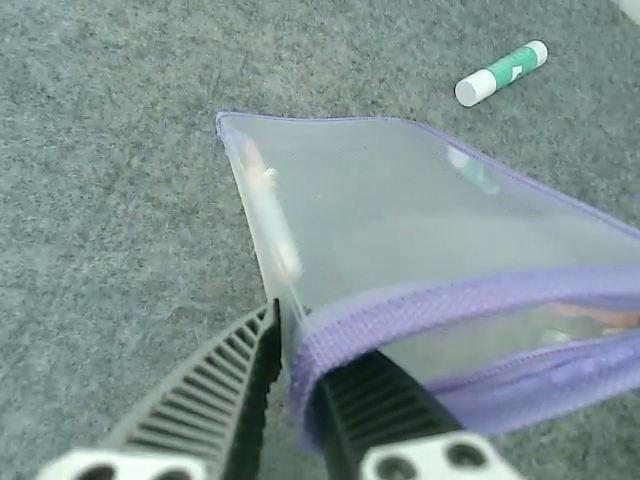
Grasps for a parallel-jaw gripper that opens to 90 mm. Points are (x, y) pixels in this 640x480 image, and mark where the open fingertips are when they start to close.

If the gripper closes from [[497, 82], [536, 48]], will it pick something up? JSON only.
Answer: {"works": false, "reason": "finger_hits_object"}

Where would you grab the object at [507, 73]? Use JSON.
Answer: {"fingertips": [[487, 51], [513, 97]]}

